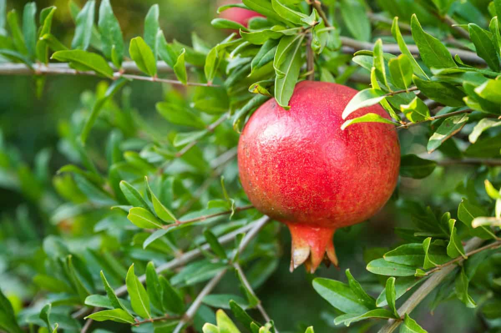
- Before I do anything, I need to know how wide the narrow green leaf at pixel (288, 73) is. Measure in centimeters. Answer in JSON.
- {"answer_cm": 1.2}
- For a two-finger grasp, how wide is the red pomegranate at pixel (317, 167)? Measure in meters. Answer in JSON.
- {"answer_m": 0.084}
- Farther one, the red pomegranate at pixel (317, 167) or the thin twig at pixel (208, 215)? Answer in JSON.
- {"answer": "thin twig"}
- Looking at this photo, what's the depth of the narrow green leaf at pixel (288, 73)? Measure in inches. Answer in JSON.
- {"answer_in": 15.8}
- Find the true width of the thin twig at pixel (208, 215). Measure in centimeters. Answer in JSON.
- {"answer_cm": 0.2}
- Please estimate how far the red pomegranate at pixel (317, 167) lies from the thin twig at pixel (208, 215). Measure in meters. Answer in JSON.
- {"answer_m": 0.095}
